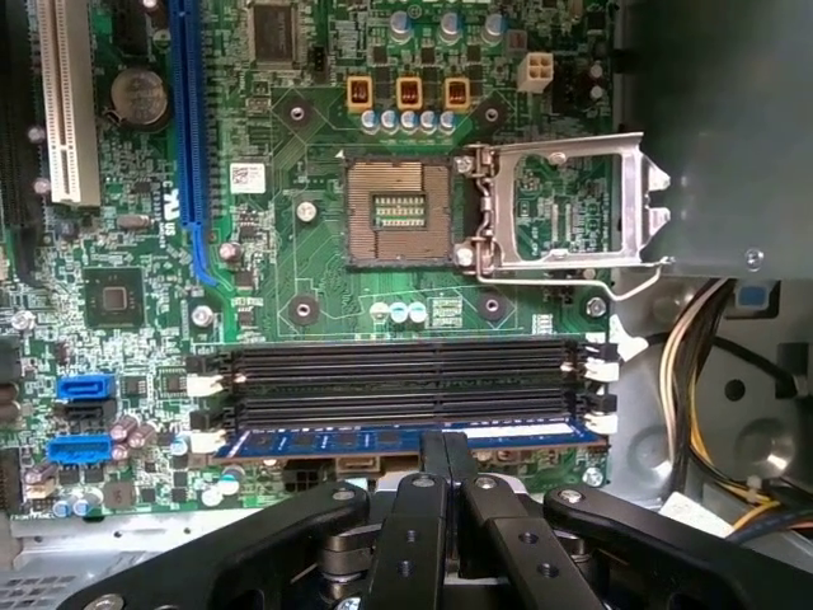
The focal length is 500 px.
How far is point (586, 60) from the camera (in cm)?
19.8
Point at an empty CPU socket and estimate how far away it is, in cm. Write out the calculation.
Location: (400, 210)
Edges: (398, 160), (398, 266)
Span in pixels = 266 - 160 = 106 px
True span ≈ 4.1 cm
Depth = focal length * true span / span in pixels = 500 * 4.1 / 106 = 19.3 cm
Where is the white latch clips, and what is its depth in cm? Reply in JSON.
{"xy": [203, 437], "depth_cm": 18.3}
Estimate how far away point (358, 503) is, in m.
0.108
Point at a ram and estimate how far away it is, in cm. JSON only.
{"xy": [407, 440], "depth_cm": 18.6}
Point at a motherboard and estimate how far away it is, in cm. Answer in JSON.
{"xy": [316, 254], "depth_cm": 19.7}
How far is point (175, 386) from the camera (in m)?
0.196
